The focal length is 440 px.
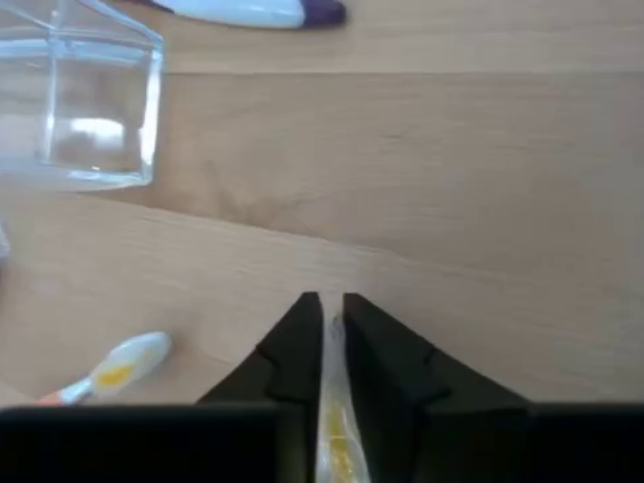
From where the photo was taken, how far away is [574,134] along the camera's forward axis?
10.1 centimetres

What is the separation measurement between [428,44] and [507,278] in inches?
2.43

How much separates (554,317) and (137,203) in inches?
5.23

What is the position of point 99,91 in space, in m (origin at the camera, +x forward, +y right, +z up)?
(0.156, -0.083, 0.056)

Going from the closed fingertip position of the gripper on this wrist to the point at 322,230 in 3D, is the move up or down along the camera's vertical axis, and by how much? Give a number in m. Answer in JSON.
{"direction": "up", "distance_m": 0.021}

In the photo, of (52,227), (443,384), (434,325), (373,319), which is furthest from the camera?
(52,227)

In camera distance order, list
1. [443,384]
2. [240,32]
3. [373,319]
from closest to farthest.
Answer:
1. [443,384]
2. [373,319]
3. [240,32]

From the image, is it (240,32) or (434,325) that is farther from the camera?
(240,32)

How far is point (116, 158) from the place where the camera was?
155mm

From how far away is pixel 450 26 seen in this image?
111 millimetres

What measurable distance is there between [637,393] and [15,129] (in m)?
0.23

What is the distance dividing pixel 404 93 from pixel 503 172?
32 millimetres

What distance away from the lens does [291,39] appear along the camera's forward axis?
12.8 cm

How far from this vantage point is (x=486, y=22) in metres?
0.11

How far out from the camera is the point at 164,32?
0.15 meters

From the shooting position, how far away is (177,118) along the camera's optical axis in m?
0.14

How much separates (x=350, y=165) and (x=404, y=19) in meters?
0.04

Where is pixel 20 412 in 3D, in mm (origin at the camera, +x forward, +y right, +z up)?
(33, -24, -14)

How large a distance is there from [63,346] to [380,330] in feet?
0.49

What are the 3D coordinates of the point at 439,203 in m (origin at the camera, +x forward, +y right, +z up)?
(0.112, 0.030, 0.010)

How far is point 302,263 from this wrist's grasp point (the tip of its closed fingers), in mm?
23

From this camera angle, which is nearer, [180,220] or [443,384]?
[443,384]

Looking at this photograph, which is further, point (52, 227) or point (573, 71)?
point (52, 227)

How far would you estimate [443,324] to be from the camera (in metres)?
0.11

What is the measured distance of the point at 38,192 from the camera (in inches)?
6.82

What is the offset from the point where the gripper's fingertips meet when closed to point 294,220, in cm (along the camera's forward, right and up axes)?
(1.9, -1.2, 2.4)

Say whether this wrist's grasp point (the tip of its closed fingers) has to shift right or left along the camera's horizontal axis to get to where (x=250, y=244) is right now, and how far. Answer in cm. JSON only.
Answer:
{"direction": "left", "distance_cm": 2.6}
